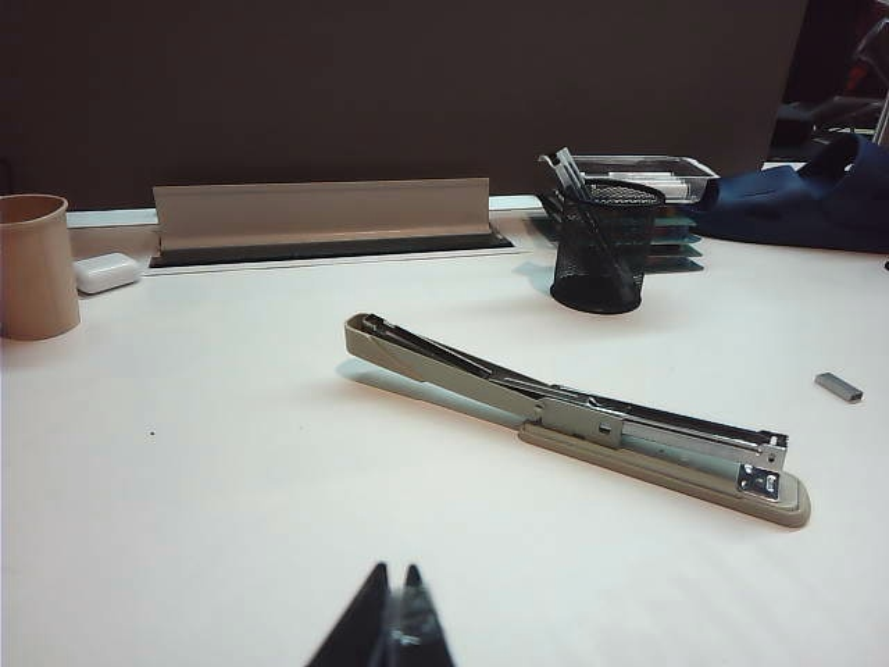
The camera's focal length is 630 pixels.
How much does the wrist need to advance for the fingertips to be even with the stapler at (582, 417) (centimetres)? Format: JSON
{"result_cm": 23.9}

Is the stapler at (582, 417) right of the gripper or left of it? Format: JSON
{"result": "right"}

